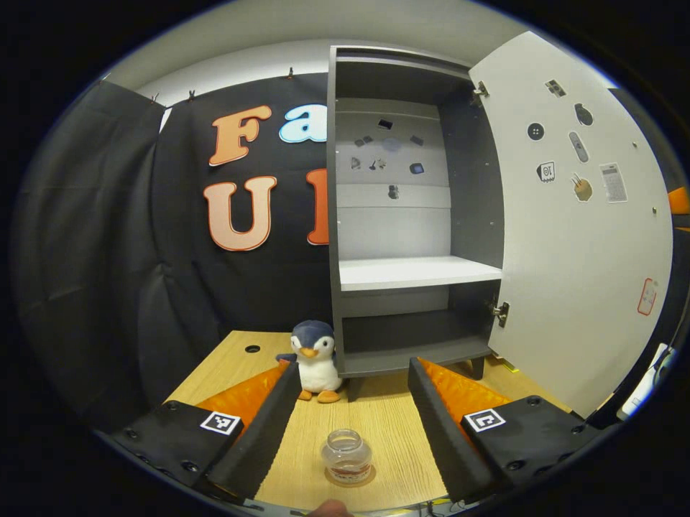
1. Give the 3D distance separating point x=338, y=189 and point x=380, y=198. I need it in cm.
I'd say 12.6 cm.
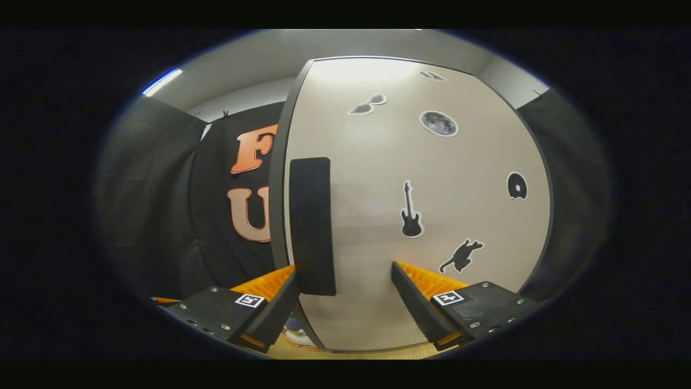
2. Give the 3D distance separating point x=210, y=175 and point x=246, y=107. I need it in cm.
I'd say 62.1 cm.
